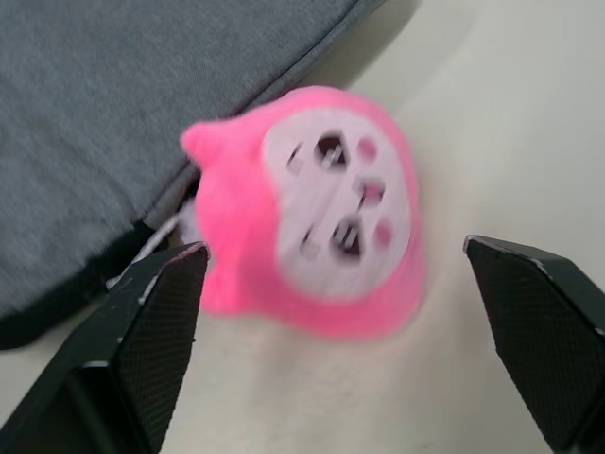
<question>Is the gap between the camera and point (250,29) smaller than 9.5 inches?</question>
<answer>Yes.</answer>
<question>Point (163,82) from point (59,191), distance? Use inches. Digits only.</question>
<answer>2.4</answer>
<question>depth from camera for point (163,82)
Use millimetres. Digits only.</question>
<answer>157</answer>
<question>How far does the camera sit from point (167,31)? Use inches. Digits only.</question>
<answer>6.7</answer>
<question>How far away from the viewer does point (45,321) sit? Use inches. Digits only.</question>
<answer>5.3</answer>
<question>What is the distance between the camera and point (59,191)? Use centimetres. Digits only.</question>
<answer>14.1</answer>
